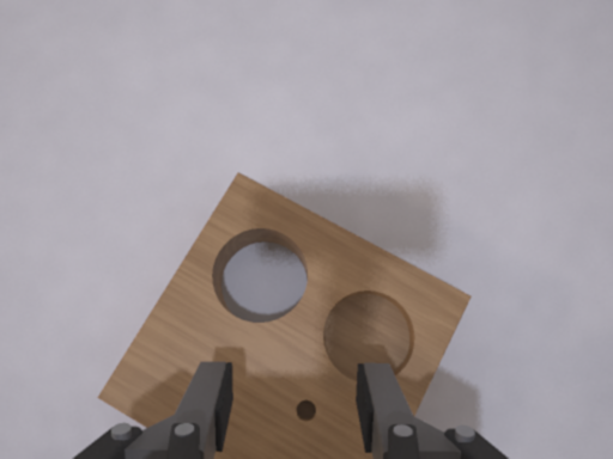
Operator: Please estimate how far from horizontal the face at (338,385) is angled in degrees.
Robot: 0 deg
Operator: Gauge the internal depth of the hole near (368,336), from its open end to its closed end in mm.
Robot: 9 millimeters
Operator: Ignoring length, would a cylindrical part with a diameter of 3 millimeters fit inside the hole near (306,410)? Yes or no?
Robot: yes
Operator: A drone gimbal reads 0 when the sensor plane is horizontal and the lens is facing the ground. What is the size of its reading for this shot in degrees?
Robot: 14 deg
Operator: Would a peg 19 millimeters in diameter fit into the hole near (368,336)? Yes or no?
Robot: yes
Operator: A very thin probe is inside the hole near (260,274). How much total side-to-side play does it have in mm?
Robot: 35 millimeters
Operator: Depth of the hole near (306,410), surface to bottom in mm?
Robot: 7 millimeters
